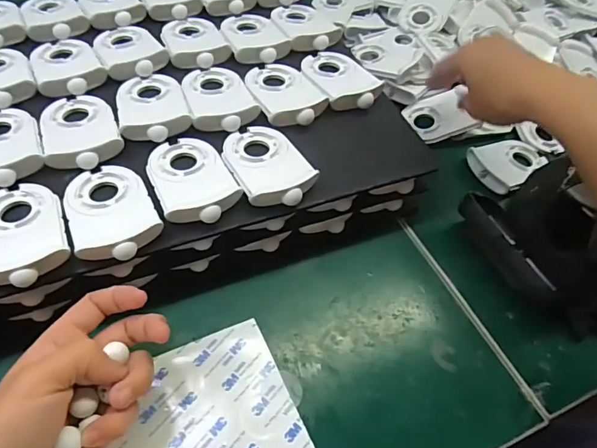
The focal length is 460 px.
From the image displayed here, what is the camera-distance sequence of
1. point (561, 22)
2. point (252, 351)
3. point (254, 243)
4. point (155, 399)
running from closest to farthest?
point (155, 399)
point (252, 351)
point (254, 243)
point (561, 22)

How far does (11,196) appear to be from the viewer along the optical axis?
0.327 metres

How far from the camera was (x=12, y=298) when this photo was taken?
0.982 ft

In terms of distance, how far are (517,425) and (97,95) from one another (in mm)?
424

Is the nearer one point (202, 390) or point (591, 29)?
point (202, 390)

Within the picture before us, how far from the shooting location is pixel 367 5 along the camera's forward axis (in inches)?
24.66

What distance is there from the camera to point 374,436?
31.7cm

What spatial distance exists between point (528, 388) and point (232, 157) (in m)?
0.283

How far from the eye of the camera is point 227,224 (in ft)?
1.129

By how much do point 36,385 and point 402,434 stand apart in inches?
9.14

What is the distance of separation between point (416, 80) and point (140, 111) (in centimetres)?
30.6

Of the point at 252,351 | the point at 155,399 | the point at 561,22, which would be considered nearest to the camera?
the point at 155,399

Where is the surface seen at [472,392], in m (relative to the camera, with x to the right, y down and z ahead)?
(0.126, 0.123, 0.344)

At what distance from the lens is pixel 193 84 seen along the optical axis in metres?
0.415

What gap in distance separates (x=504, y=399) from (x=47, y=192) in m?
0.367

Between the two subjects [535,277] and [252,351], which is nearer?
[252,351]

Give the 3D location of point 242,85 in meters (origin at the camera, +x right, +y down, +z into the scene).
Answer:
(-0.051, -0.128, 0.420)

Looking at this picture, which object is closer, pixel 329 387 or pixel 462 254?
pixel 329 387

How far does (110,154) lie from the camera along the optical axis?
35.7 cm

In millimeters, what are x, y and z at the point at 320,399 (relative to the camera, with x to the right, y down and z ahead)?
(15, 124, 327)

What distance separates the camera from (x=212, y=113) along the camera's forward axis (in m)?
0.384

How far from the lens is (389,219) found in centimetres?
43.0

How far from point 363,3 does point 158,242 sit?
471 millimetres
